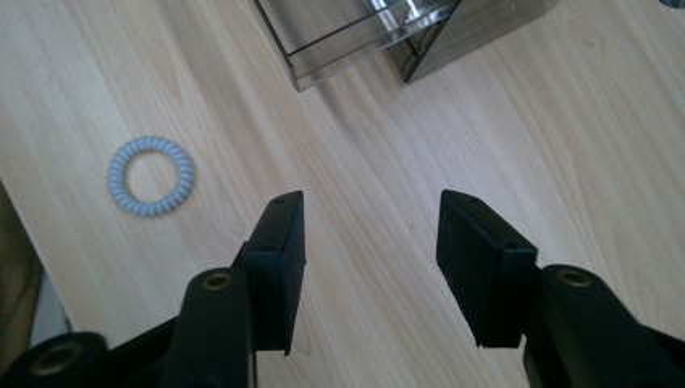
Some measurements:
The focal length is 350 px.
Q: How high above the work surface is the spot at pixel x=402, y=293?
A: Its height is 0.0 cm.
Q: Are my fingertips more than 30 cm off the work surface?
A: no
